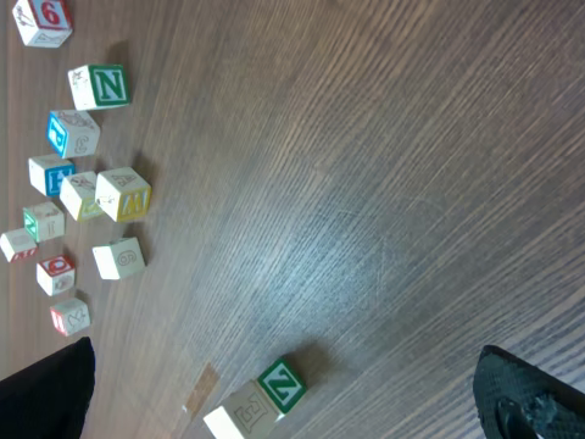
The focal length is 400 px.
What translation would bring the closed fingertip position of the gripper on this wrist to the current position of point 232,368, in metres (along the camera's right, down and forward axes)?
(-0.048, 0.089, 0.232)

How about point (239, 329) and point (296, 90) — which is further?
point (239, 329)

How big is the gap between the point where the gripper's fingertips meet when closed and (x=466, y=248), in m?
0.129

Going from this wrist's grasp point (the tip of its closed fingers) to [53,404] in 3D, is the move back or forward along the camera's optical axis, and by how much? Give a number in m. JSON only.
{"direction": "back", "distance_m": 0.017}

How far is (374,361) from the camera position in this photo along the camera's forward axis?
240 millimetres

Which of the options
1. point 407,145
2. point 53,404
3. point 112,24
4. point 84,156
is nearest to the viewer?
point 53,404

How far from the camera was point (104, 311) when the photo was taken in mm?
439

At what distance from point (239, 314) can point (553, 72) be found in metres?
0.243

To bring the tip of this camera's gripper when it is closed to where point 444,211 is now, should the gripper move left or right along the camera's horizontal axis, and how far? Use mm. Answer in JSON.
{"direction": "right", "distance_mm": 75}

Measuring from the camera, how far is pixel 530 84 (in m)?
0.158

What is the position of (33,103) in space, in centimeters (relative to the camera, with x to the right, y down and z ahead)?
(-27.1, -12.2, 40.6)

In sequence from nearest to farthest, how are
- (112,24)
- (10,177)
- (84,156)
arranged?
1. (112,24)
2. (84,156)
3. (10,177)

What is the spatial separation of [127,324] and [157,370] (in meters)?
0.058

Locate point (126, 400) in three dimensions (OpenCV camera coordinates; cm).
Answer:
(-20.1, 21.9, 47.2)

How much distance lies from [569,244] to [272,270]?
167 millimetres

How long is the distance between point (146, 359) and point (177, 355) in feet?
0.201

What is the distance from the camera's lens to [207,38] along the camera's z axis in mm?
246

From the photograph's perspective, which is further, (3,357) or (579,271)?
(3,357)

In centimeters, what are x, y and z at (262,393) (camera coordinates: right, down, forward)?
(-2.0, 11.5, 26.1)

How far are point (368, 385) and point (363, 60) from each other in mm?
190

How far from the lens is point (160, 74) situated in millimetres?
281

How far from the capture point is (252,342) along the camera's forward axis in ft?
0.986

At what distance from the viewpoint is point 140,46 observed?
285 millimetres

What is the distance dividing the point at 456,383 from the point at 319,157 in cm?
14.3

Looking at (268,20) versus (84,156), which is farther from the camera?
(84,156)

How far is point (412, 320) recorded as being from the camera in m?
0.217

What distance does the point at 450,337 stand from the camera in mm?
207
